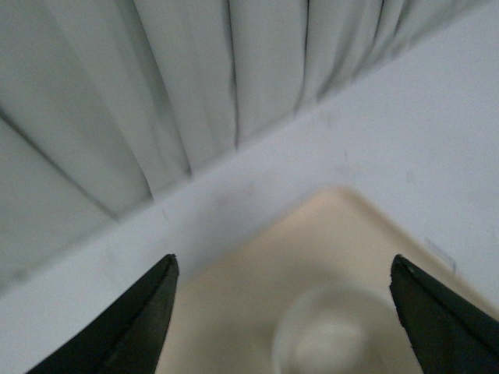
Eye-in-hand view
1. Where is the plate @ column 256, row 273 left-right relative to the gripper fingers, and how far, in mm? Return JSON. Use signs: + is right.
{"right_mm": -1}
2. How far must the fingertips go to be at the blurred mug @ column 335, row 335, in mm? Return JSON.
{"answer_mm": 192}
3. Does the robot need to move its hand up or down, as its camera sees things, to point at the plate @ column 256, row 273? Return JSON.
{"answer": "down"}
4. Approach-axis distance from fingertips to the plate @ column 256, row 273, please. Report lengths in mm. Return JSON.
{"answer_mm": 147}
